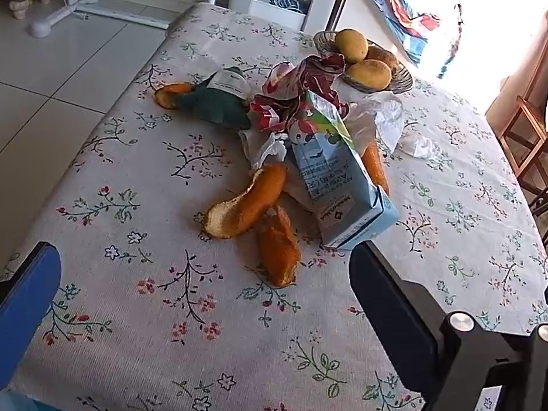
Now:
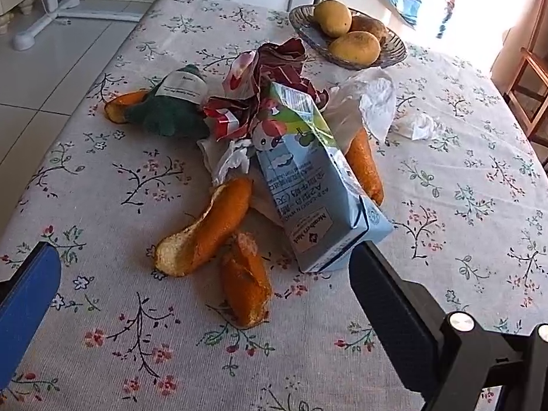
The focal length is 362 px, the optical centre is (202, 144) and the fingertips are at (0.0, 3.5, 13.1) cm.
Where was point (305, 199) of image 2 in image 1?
[332, 184]
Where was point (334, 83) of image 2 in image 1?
[351, 101]
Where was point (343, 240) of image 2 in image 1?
[362, 218]
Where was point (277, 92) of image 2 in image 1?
[311, 98]
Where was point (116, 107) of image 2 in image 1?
[165, 94]
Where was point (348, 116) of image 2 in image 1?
[365, 128]
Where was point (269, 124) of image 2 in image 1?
[305, 123]
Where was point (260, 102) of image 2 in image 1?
[299, 103]
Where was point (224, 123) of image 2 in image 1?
[267, 117]
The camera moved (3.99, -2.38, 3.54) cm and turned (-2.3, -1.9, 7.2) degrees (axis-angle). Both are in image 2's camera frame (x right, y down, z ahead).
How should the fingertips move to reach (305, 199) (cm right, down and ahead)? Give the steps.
Same point in image 1: (332, 184)
Lens distortion: small
Without the rotation = (332, 184) rotated by (2.3, 1.9, -7.2) degrees = (348, 152)
Shift in y = 152 - 199 = -47 px
Pixels from centre = 152 - 144 = 8 px
Depth = (focal length * move down - pixels from centre * move ahead) / shift = (362 * (-2.38) - 8 * 3.54) / (-47) = (-861.56 - 28.32) / (-47) = -889.88 / (-47) = 18.9 cm
Right of the camera: about 5.6 cm
Down from the camera: about 3.0 cm
Offset = (right, down, depth) - fingertips = (5.6, 3.0, 18.9) - (0.0, 3.5, 13.1) = (5.6, -0.5, 5.8) cm
Would closing now pinch that exact spot? no
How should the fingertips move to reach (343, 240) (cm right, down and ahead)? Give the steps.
Same point in image 1: (362, 218)
Lens distortion: noticeable, but triangulation still works here
Without the rotation = (362, 218) rotated by (2.3, 1.9, -7.2) degrees = (383, 183)
Shift in y = 183 - 240 = -57 px
Pixels from centre = 183 - 144 = 39 px
Depth = (focal length * move down - pixels from centre * move ahead) / shift = (362 * (-2.38) - 39 * 3.54) / (-57) = (-861.56 - 138.06) / (-57) = -999.62 / (-57) = 17.5 cm
Right of the camera: about 7.4 cm
Down from the camera: about 5.1 cm
Offset = (right, down, depth) - fingertips = (7.4, 5.1, 17.5) - (0.0, 3.5, 13.1) = (7.4, 1.6, 4.4) cm
Would closing now pinch that exact spot? no
